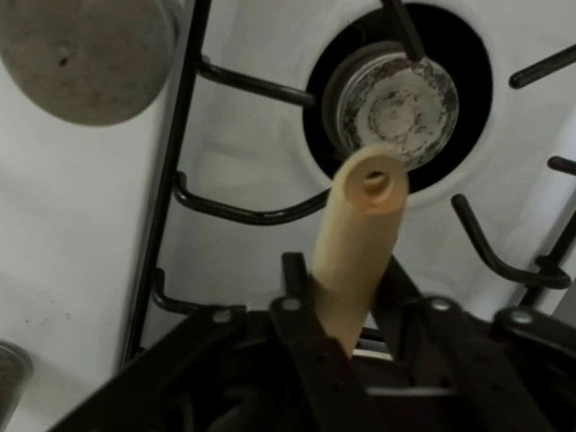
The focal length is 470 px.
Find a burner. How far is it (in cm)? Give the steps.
Position in the image: (417, 107)
Opposite edges: (310, 78), (489, 111)
Apparent span = sqrt((489 - 310)**2 + (111 - 78)**2) = 182 px
Actual span ~ 9.8 cm
Distance from the camera = focal length * actual span / apparent span = 470 * 9.8 / 182 = 25.3 cm
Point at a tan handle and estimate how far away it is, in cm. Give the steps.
Position in the image: (368, 191)
Opposite edges: (318, 237), (390, 256)
Apparent span = sqrt((390 - 318)**2 + (256 - 237)**2) = 74 px
Actual span ~ 2.3 cm
Distance from the camera = focal length * actual span / apparent span = 470 * 2.3 / 74 = 14.6 cm
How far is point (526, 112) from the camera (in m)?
0.25
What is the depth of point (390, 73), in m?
0.23
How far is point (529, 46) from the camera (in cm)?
23.5
